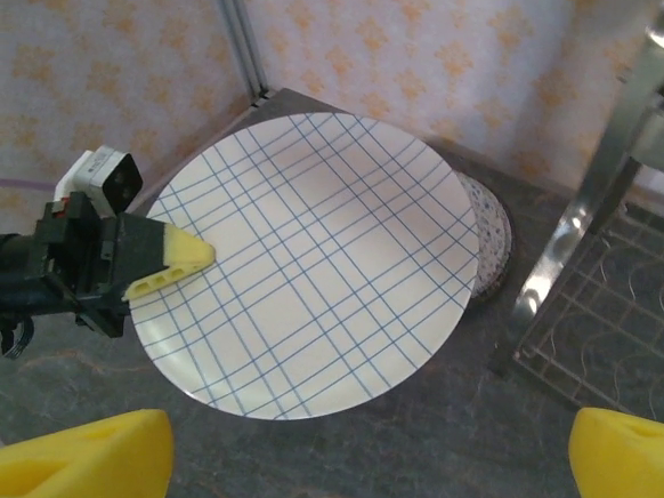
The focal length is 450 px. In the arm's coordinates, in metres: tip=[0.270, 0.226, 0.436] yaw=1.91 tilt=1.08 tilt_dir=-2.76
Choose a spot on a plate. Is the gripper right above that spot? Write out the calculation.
Plate: at (338, 223)
Where the gripper would land: below the picture
Offset right in the picture ≈ -0.038 m
Offset up in the picture ≈ 0.196 m
Picture right, in the arm's axes = (cos(yaw), sin(yaw)) = (cos(1.91), sin(1.91)) = (-0.333, 0.943)
Picture up, in the arm's axes = (-sin(yaw), cos(yaw)) = (-0.943, -0.333)
Move = offset right × picture right + offset up × picture up = -0.038 × (-0.333, 0.943) + 0.196 × (-0.943, -0.333) = (-0.172, -0.101) m
Target = tip + move = (0.270, 0.226) + (-0.172, -0.101) = (0.098, 0.125) m
Distance to move = √((-0.172)² + (-0.101)²) = 0.199 m
Lined up (within 0.02 m)? 0.199 ≥ 0.02, so no
